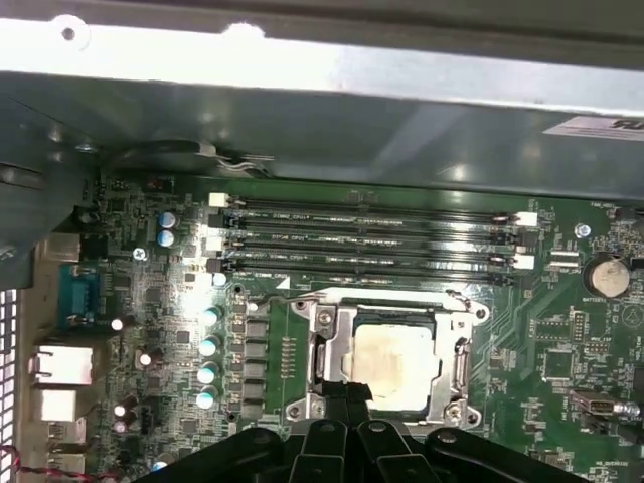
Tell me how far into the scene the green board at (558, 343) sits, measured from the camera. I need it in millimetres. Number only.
213

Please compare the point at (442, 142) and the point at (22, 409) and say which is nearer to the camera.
point at (442, 142)

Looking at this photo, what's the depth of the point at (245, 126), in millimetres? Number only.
127

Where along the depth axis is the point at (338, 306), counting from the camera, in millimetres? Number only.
202

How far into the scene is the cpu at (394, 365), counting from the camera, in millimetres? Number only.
201

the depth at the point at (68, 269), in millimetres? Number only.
193

